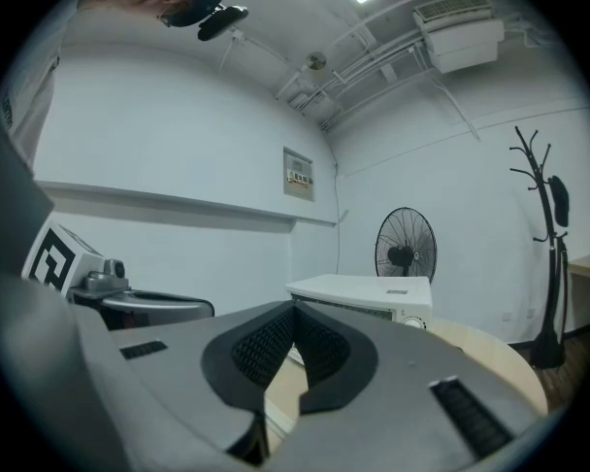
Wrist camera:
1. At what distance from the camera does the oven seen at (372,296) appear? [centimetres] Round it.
The depth is 30 centimetres.
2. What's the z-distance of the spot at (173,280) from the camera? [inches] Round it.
32 inches or so.
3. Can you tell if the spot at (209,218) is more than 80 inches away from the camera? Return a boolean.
False
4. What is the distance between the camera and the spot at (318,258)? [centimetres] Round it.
The depth is 164 centimetres.
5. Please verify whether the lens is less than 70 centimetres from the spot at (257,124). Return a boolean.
False
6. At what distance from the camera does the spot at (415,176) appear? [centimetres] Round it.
Roughly 119 centimetres from the viewpoint.
